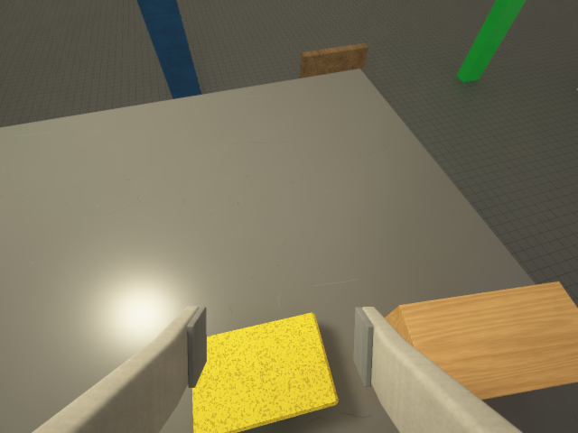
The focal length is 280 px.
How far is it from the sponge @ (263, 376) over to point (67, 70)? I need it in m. Just about 2.427 m.
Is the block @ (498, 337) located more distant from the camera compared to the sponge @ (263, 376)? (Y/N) N
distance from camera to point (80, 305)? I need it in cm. Roughly 25.3 cm from the viewpoint.
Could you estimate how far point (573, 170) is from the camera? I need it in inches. The depth is 55.6 in.
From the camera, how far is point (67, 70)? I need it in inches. I'd say 72.8 in.
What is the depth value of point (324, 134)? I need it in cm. Looks like 38.2 cm.
